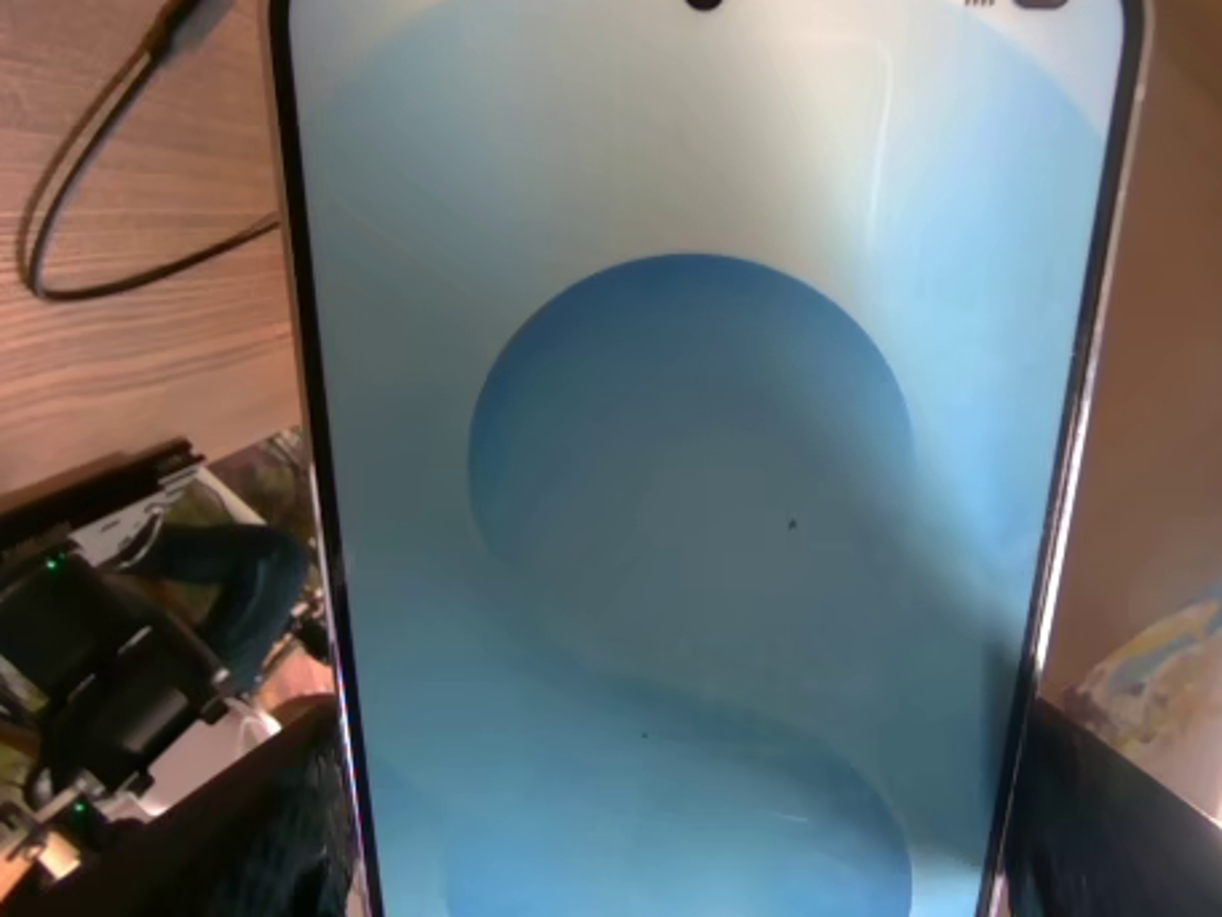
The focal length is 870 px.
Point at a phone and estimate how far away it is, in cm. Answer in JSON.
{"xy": [699, 193], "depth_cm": 7.4}
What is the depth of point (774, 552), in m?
0.084
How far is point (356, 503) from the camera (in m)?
0.083
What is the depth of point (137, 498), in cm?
55.7
